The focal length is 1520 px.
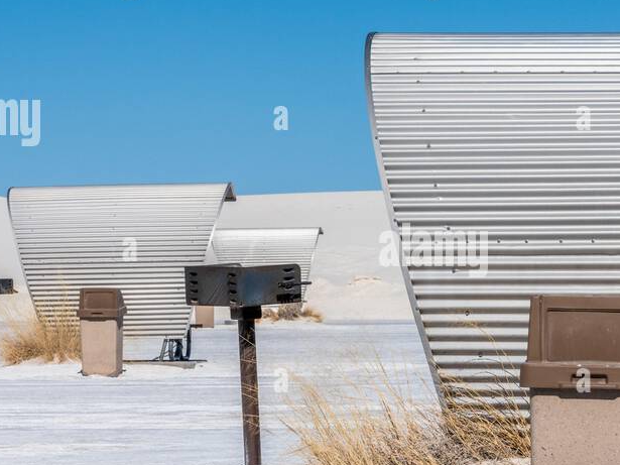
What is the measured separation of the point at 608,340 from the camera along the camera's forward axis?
25.4 feet

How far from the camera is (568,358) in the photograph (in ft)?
25.7

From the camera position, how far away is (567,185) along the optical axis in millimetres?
10236

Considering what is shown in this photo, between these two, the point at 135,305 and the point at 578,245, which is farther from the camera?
the point at 135,305

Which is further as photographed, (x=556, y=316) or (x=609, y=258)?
(x=609, y=258)

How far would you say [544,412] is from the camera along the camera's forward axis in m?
7.73

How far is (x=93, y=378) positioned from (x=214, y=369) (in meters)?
2.64

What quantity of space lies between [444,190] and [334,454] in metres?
1.96

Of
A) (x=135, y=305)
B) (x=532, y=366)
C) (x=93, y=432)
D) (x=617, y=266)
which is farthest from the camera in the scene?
(x=135, y=305)

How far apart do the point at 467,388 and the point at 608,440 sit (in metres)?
2.56

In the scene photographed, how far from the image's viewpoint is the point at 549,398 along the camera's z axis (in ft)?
25.3

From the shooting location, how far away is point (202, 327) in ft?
142

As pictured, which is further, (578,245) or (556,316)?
(578,245)

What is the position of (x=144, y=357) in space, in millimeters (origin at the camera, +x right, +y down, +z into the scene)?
(-3132, 2379, 29119)

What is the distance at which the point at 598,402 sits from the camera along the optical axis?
7.66 m

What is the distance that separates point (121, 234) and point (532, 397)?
1909cm

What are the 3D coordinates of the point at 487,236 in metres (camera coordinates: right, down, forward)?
(1.20, 0.03, 10.20)

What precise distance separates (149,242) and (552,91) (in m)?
16.2

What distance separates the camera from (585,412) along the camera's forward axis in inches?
302

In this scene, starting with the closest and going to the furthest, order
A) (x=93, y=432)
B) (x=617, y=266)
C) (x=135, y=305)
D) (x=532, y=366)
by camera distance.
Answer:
(x=532, y=366) < (x=617, y=266) < (x=93, y=432) < (x=135, y=305)

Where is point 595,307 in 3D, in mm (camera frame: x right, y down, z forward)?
(1482, 386, 7806)

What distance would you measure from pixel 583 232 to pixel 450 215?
0.91 meters

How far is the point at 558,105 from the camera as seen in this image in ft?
34.7
